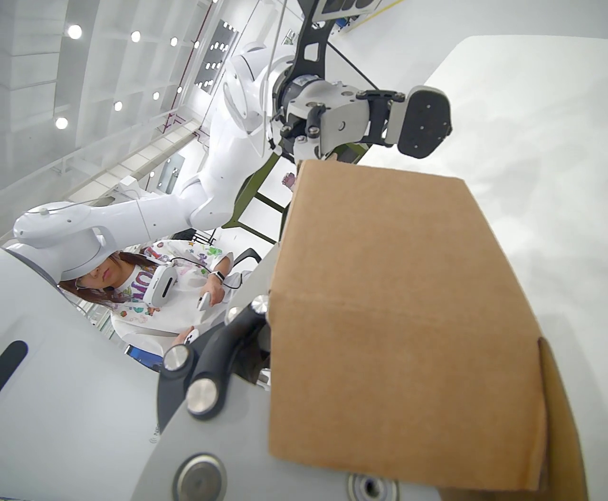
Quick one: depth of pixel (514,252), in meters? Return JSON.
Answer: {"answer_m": 0.212}
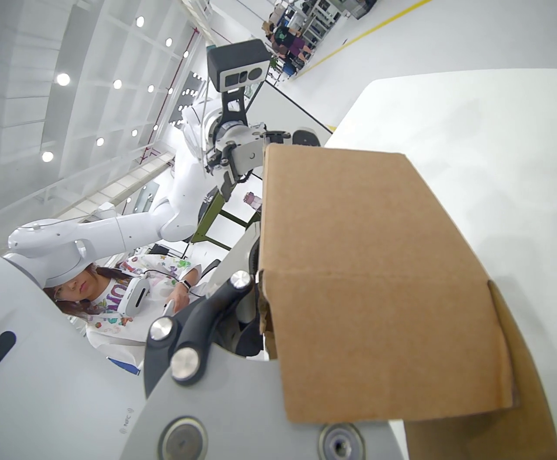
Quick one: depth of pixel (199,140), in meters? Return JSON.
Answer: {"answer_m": 0.362}
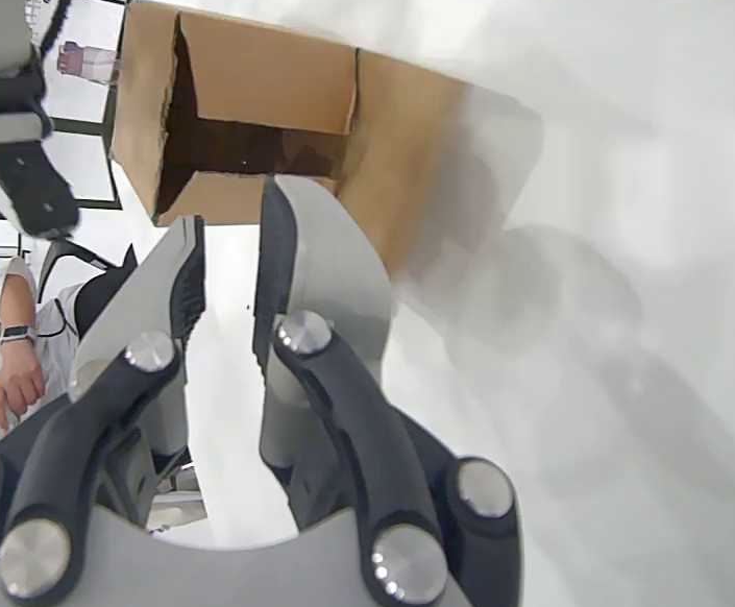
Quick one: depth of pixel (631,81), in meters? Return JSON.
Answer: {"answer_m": 0.127}
